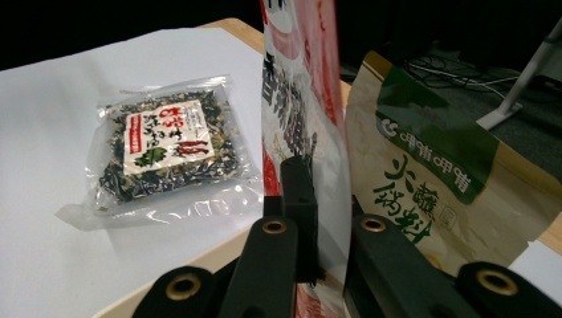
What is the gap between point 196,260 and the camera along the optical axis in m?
0.21

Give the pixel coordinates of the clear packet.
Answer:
(159, 145)

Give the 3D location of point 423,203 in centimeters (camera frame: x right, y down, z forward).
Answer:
(8.8, 2.7, 17.7)

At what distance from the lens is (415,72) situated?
172.9cm

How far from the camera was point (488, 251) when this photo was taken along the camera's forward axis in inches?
5.53

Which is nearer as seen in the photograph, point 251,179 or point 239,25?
point 251,179

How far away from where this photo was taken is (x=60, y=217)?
296 mm

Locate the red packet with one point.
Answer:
(292, 100)

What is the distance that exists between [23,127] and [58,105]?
0.182 feet

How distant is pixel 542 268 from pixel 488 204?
204 millimetres

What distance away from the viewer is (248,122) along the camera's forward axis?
396 mm

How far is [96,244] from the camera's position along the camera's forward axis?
0.28m

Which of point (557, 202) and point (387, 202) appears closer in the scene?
point (557, 202)

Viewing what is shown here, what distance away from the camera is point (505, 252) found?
0.431 feet

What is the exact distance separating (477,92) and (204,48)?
1.63 metres

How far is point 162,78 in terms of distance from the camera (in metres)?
0.48

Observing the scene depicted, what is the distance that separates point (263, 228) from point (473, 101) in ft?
5.99

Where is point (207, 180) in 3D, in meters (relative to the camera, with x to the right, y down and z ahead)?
(-0.078, 0.023, 0.308)

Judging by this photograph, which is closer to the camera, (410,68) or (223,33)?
(223,33)
